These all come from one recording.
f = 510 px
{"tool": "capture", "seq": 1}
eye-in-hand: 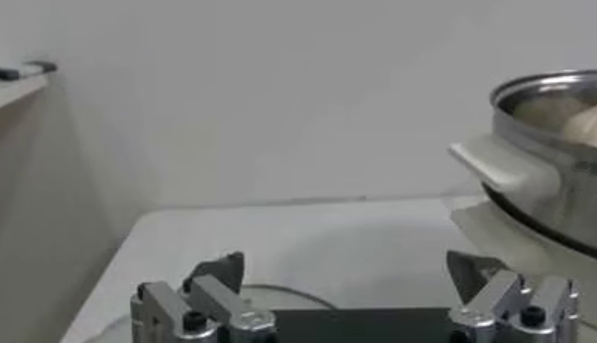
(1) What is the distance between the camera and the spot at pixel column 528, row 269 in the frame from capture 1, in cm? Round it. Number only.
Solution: 35
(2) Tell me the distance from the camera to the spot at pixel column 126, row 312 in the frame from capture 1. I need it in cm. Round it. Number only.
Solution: 55
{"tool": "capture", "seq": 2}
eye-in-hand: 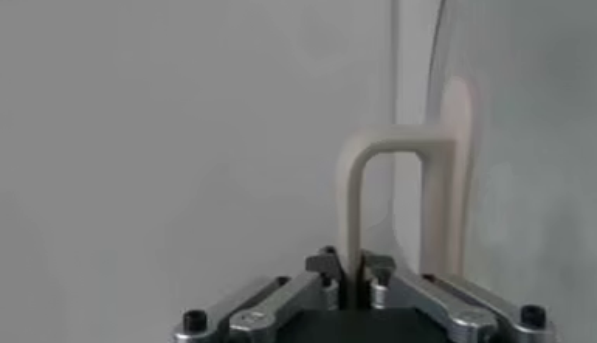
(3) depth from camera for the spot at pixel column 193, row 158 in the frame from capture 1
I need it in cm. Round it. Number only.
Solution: 75
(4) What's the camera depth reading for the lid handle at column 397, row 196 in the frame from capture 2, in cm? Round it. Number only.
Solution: 57
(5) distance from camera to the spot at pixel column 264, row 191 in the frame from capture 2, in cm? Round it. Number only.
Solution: 57
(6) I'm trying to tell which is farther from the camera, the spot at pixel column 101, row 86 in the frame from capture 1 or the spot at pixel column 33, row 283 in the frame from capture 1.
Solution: spot at pixel column 33, row 283 in the frame from capture 1
